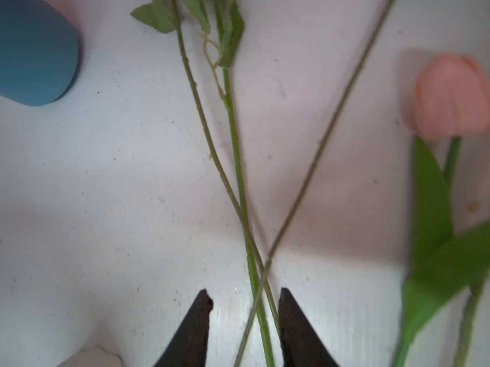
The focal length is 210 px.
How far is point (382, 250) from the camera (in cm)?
14.2
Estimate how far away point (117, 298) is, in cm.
19.5
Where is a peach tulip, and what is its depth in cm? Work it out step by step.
Pixel: (457, 95)
Endpoints: (448, 53), (461, 135)
Span in pixels = √((461 - 448)² + (135 - 53)²) = 83 px
Physical span ≈ 4.4 cm
Distance = focal length × physical span / span in pixels = 210 × 4.4 / 83 = 11.1 cm
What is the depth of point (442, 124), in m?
0.118
